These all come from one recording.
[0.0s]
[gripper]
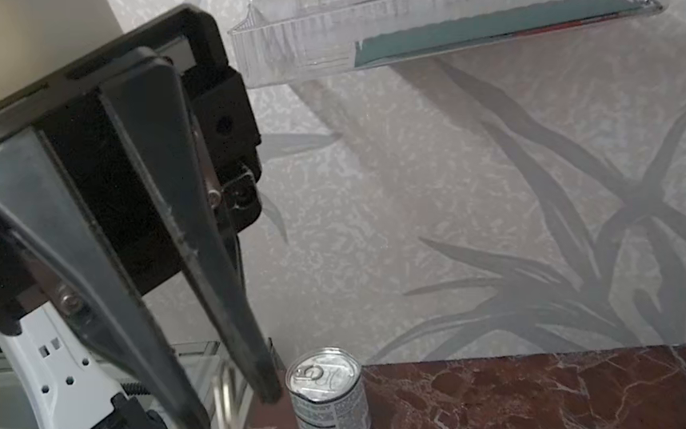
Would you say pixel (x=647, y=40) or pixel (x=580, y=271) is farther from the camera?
pixel (x=580, y=271)
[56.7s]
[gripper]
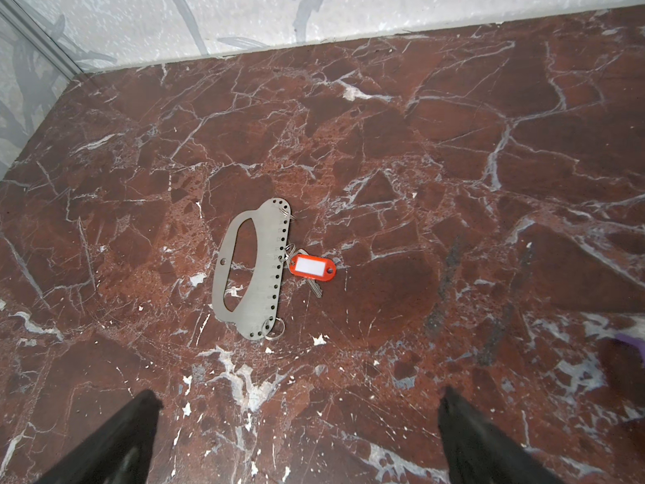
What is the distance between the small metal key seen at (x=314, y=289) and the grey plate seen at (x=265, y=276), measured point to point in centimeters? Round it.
5
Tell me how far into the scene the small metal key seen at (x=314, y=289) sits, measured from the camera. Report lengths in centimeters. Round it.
28
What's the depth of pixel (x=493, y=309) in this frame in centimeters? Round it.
24
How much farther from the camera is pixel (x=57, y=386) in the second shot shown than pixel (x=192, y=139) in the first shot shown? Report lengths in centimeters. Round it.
17
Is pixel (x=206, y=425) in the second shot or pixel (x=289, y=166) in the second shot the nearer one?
pixel (x=206, y=425) in the second shot
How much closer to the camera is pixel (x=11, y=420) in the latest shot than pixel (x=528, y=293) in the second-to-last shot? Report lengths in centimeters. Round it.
41
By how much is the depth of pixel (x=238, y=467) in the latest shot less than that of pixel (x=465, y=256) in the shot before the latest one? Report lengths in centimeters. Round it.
46
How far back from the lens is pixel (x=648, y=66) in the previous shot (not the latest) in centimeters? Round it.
60
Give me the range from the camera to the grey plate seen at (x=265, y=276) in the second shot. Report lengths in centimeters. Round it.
29
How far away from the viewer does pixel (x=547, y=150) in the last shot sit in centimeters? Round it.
29
